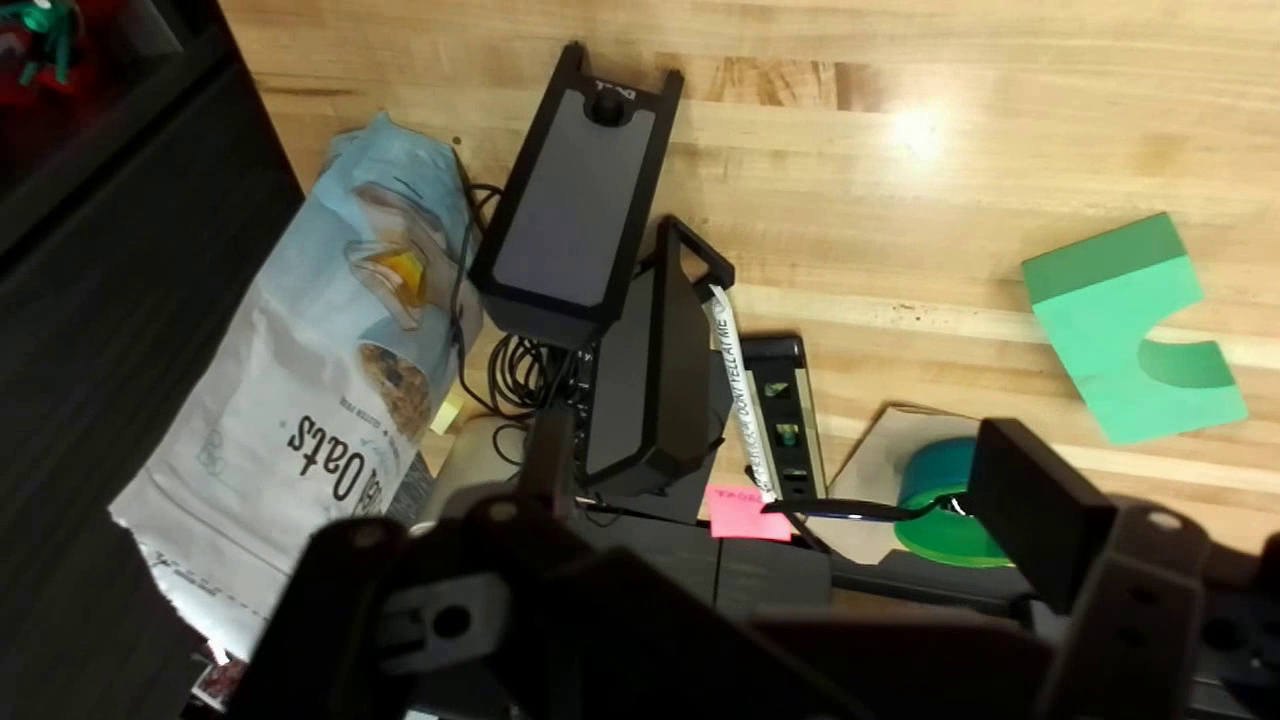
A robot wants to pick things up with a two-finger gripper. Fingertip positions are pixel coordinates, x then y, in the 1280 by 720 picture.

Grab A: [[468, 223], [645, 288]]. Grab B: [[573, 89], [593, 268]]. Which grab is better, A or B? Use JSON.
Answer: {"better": "A", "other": "finger_hits_object"}

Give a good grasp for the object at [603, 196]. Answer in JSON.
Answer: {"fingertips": [[469, 256], [648, 282]]}

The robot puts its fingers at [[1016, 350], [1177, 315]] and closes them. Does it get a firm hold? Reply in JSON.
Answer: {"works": true}

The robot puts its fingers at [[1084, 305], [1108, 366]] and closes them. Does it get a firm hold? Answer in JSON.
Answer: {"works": false, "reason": "too_narrow"}

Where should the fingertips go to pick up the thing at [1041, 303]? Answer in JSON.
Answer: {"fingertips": [[1043, 366], [1168, 328]]}

